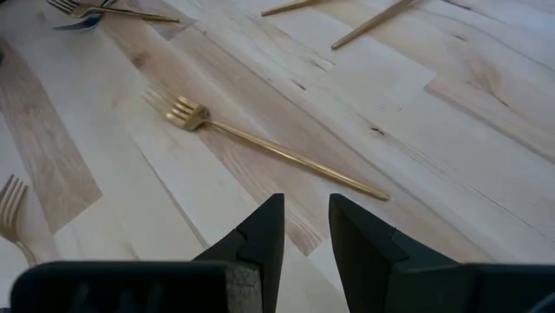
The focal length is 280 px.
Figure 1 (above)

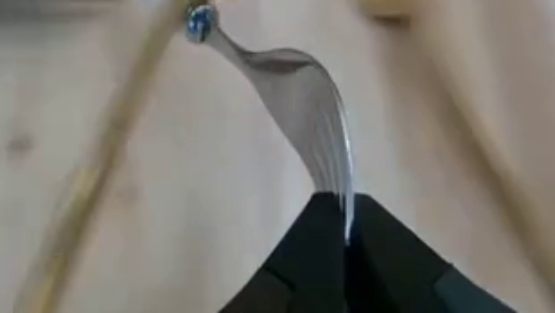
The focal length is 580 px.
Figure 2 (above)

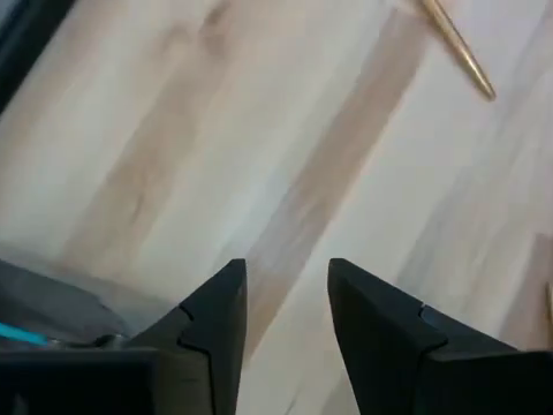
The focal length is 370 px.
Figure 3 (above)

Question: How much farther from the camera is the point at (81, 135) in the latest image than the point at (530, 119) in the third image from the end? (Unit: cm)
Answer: 3.9

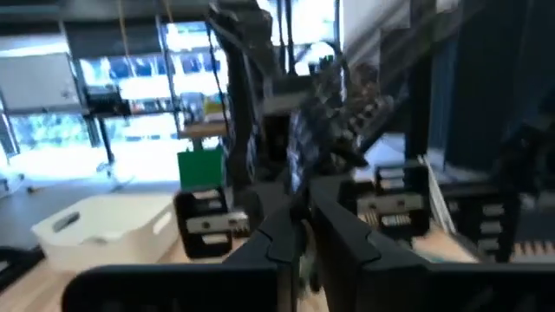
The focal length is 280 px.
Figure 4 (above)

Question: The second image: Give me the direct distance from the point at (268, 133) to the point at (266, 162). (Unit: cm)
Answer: 1.0

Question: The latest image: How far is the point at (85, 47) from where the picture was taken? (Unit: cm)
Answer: 284.3

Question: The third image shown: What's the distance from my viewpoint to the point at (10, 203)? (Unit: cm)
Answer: 23.2

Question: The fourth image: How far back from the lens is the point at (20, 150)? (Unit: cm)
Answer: 322.4

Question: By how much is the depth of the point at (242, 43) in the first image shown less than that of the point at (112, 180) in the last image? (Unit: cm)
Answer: 284.3

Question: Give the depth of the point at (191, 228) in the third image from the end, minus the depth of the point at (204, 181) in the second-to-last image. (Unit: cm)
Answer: -4.0

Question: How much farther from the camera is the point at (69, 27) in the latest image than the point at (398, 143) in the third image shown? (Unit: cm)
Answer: 257.8

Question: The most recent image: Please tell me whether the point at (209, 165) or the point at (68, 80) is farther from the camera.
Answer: point at (68, 80)

